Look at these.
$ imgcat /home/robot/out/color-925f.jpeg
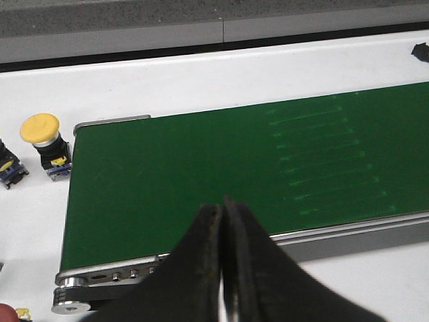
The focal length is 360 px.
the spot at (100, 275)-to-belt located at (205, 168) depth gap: 5 centimeters
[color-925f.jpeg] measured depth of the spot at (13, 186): 42 centimeters
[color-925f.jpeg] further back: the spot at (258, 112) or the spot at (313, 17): the spot at (313, 17)
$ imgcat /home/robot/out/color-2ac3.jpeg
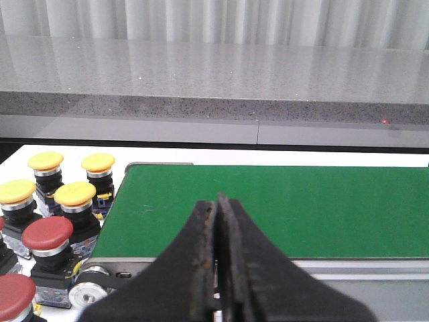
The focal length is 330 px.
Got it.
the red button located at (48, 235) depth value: 27 centimeters
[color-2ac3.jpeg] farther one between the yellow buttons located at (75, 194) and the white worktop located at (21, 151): the white worktop
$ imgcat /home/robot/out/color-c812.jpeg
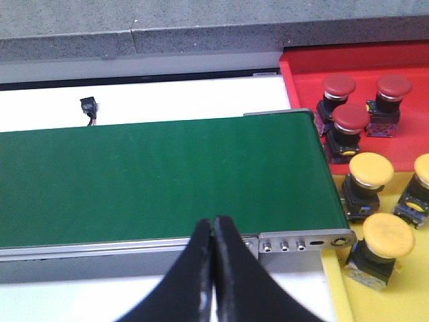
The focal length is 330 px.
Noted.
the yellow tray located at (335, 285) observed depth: 28 centimeters
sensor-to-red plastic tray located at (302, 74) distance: 53 centimeters
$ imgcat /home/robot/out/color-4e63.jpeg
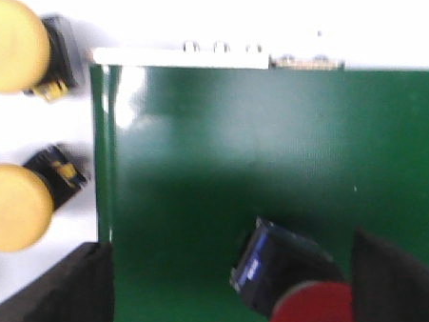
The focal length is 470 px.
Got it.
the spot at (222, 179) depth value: 21 centimeters
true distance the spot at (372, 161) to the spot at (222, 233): 8 centimeters
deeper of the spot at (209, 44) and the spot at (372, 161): the spot at (209, 44)
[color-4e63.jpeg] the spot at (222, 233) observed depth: 22 centimeters
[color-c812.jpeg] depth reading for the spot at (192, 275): 8 centimeters
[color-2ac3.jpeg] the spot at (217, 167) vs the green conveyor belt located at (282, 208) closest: the green conveyor belt located at (282, 208)
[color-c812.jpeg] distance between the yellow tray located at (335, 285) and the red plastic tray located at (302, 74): 35 centimeters
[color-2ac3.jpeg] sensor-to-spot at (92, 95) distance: 54 centimeters
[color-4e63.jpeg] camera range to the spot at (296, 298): 15 centimeters
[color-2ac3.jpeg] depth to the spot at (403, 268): 27 centimeters
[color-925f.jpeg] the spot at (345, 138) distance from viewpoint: 35 centimeters
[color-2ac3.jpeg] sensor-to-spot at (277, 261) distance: 8 centimeters
